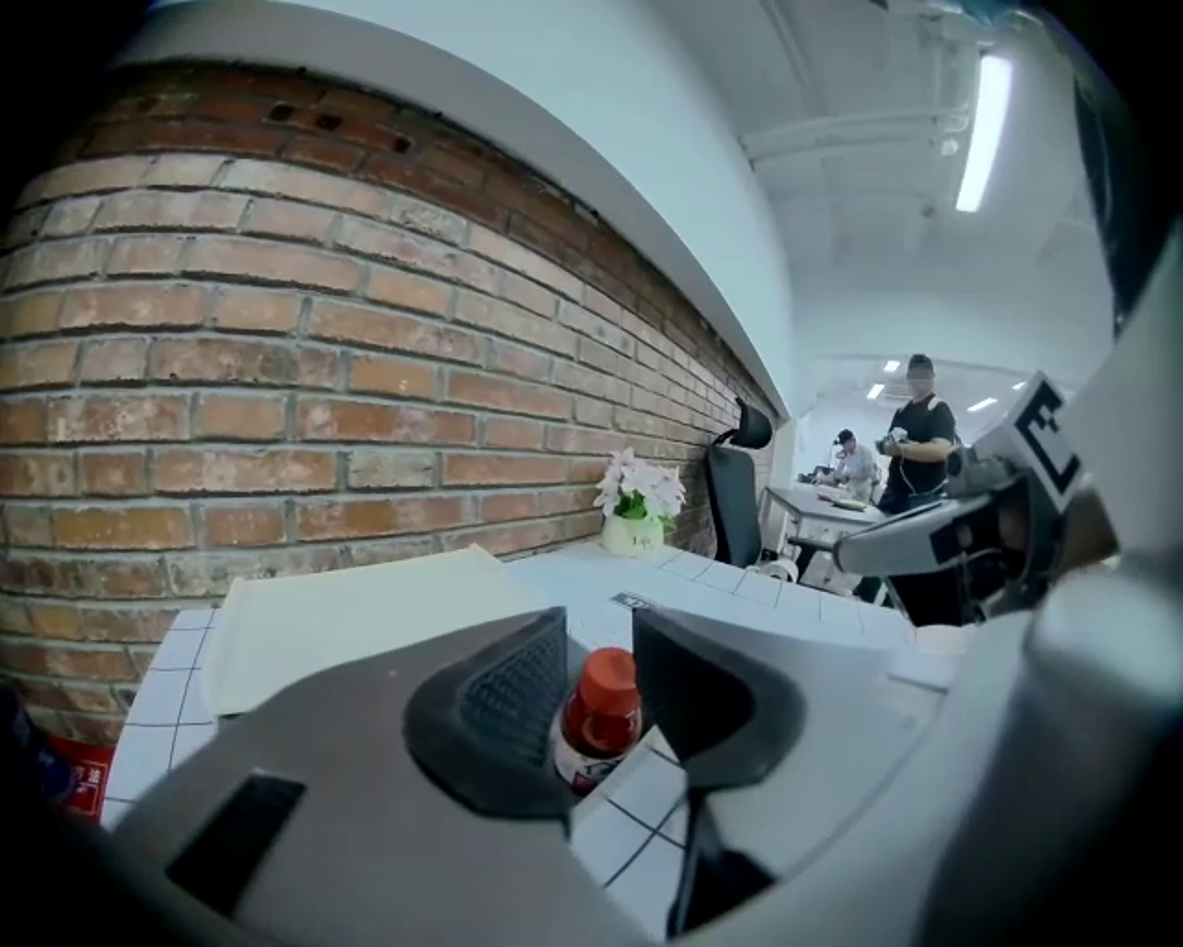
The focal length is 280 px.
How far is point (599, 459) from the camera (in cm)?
59.9
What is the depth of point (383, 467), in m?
0.30
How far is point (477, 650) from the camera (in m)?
0.07
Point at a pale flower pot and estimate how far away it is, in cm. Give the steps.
Pixel: (625, 537)
Endpoints: (601, 536), (662, 536)
Span in the image = 662 - 601 = 61 px
Physical span ≈ 12.1 cm
Distance = focal length × physical span / span in the image = 280 × 12.1 / 61 = 55.5 cm
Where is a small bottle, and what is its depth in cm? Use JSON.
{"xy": [610, 688], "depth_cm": 11.1}
